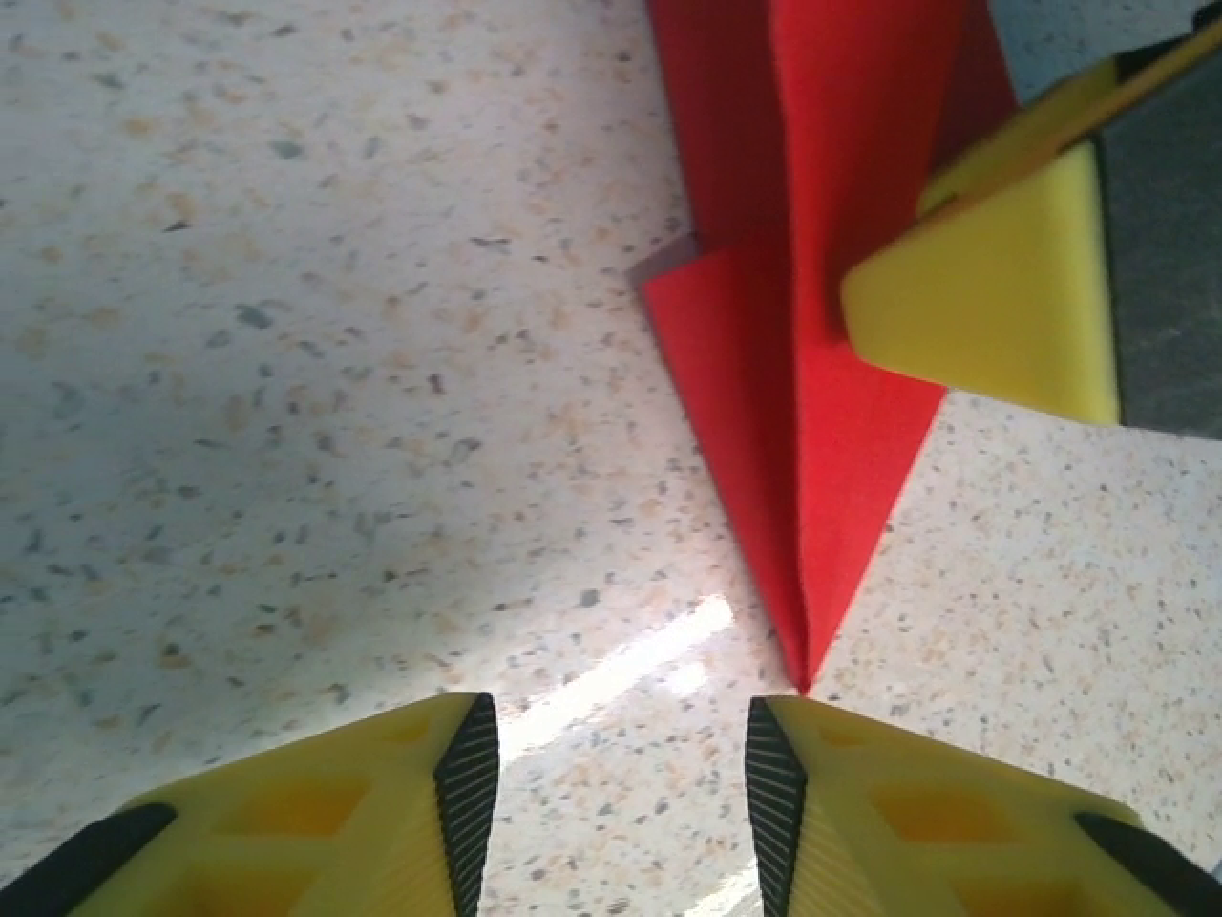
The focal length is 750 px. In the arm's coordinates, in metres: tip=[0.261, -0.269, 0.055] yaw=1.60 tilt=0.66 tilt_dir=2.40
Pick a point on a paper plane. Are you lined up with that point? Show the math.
Paper plane: pixel (821, 402)
Spot straight below the gripper: (504, 646)
Error right in the image ≈ 0.053 m
Error up in the image ≈ 0.044 m
Image right, in the arm's axes = (cos(yaw), sin(yaw)) = (cos(1.60), sin(1.60)) = (-0.029, 1.000)
Image up, in the arm's axes = (-sin(yaw), cos(yaw)) = (-1.000, -0.029)
Move = error right * image right + error up * image up = 0.053 * (-0.029, 1.000) + 0.044 * (-1.000, -0.029) = (-0.046, 0.052) m
Target = tip + move = (0.261, -0.269) + (-0.046, 0.052) = (0.215, -0.217) m
Distance to move = sqrt((-0.046)^2 + 0.052^2) = 0.069 m
Lined up (within 0.02 m)? 0.069 >= 0.02, so no
